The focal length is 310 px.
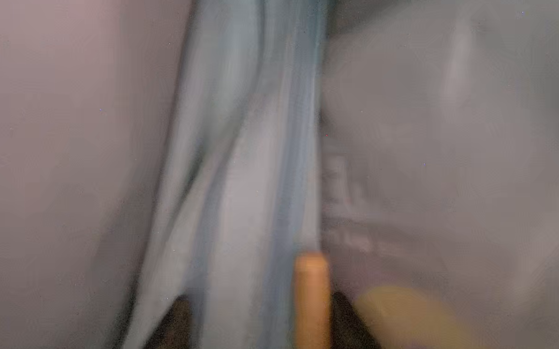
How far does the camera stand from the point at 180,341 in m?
0.083

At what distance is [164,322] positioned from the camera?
0.081 meters

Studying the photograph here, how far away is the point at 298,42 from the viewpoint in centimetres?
11.1

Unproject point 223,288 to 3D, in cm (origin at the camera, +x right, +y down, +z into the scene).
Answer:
(-1.6, 3.0, 9.3)

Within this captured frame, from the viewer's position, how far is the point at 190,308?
0.092 metres

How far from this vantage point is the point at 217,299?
0.093 metres

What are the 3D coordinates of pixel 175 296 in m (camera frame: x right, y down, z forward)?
(-0.031, 0.033, 0.094)

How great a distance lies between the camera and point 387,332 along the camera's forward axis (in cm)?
9.3

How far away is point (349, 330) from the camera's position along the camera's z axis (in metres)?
0.086

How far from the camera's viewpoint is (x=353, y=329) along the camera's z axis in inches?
3.35

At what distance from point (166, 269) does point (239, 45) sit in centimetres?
7.6

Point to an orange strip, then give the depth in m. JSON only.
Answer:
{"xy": [311, 328], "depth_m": 0.088}

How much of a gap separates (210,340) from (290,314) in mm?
23

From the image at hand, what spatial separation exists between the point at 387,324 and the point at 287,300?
2.8 cm
